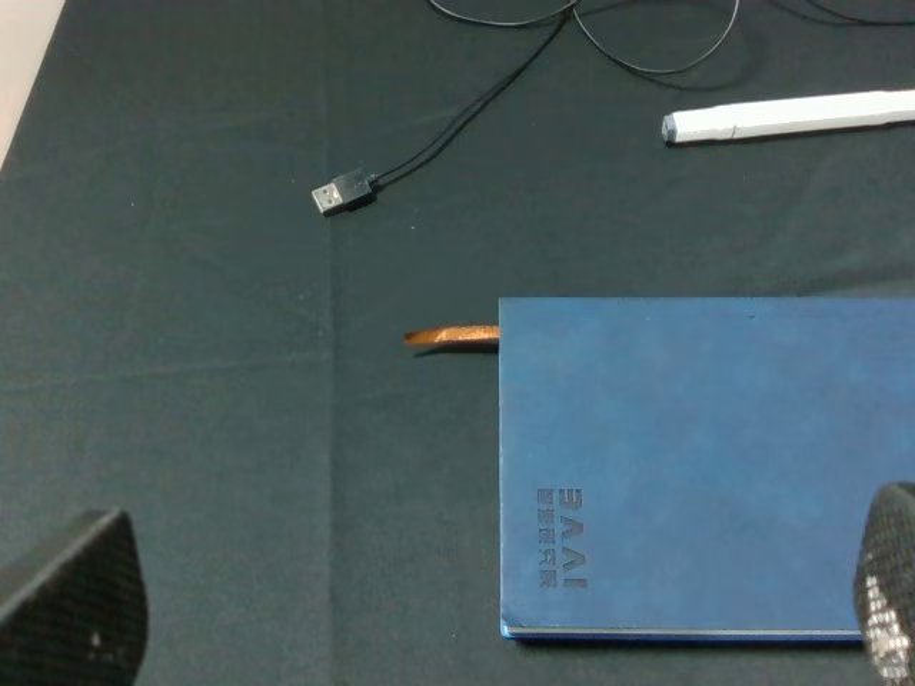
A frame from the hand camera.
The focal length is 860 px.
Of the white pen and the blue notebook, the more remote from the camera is the white pen.
